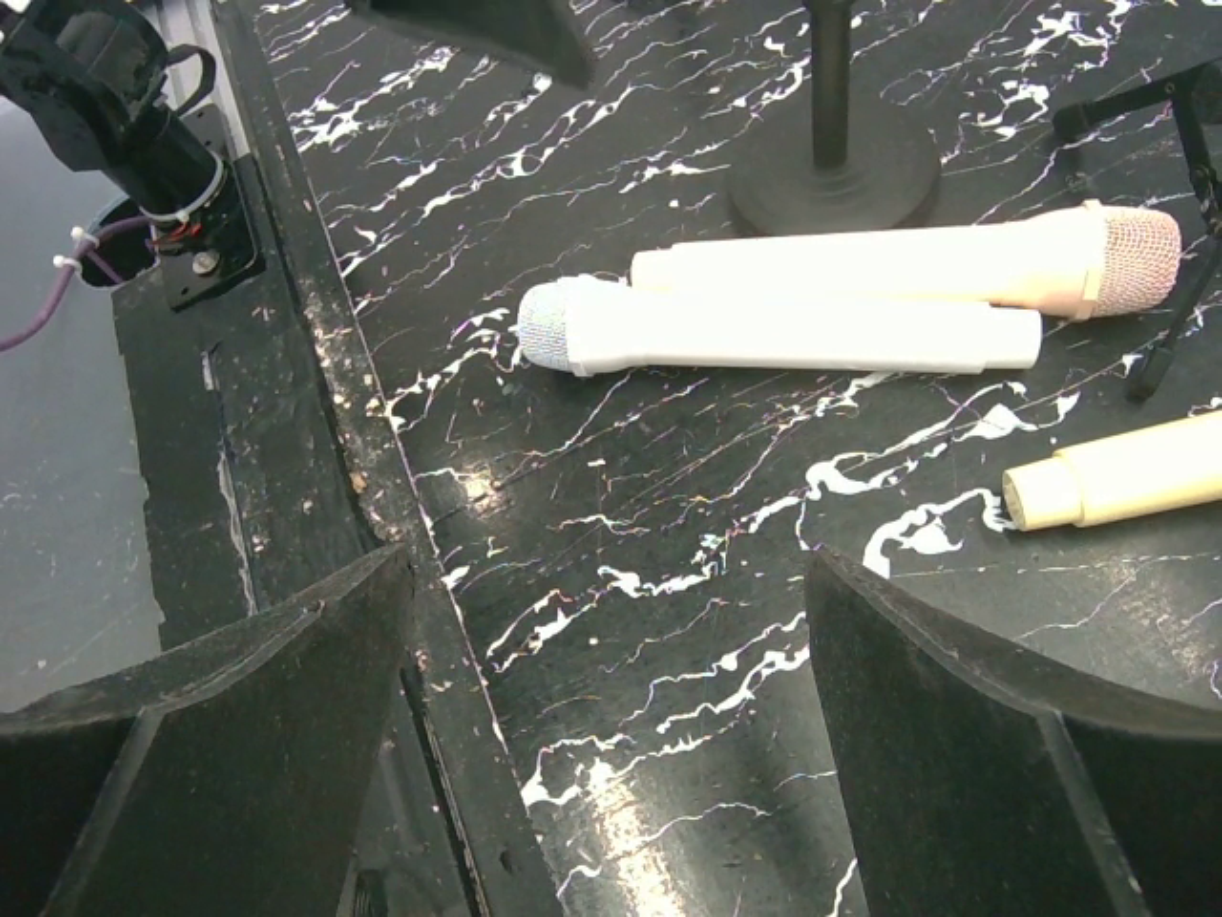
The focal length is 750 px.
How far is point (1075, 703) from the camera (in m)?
0.07
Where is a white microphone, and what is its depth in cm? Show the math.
Position in the image: (583, 325)
Endpoints: (518, 325), (1041, 325)
Size in pixels = 1041 − 518 = 523 px
Actual size ≈ 23.1 cm
Distance from the camera = focal length × actual size / size in pixels = 750 × 23.1 / 523 = 33.1 cm
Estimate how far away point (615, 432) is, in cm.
37.1
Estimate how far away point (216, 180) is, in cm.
51.8
